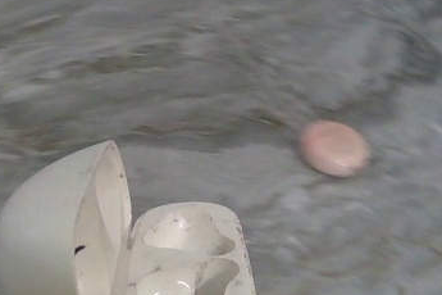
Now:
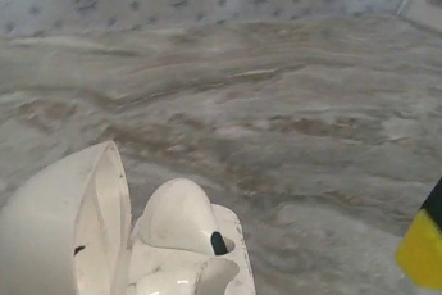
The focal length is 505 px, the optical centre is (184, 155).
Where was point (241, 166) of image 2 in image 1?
[36, 126]
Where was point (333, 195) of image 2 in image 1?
[140, 130]
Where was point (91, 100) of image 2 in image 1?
out of view
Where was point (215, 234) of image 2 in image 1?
moved
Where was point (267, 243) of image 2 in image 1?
hidden
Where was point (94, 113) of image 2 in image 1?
out of view
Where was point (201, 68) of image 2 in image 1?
out of view
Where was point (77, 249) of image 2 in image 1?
on the gripper
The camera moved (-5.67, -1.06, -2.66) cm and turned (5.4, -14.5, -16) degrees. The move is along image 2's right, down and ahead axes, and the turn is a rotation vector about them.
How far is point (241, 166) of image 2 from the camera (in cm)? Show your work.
Match in image 1: (36, 126)
Lens distortion: small
Corrected for the turn = (36, 126) rotated by (-5.4, 14.5, 16) degrees = (173, 153)
Shift in x = 173 - 241 = -68 px
Pixels from centre = 173 - 184 = -11 px
Depth = (focal length · move right - pixels from centre · move ahead) / shift = (505 · (-5.67) - (-11) · (-2.66)) / (-68) = (-2863.35 - 29.26) / (-68) = -2892.61 / (-68) = 42.5 cm
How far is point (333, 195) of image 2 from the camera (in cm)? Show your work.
Match in image 1: (140, 130)
Lens distortion: small
Corrected for the turn = (140, 130) rotated by (-5.4, 14.5, 16) degrees = (269, 184)
Shift in x = 269 - 333 = -64 px
Pixels from centre = 269 - 184 = 85 px
Depth = (focal length · move right - pixels from centre · move ahead) / shift = (505 · (-5.67) - 85 · (-2.66)) / (-64) = (-2863.35 - (-226.1)) / (-64) = -2637.25 / (-64) = 41.2 cm
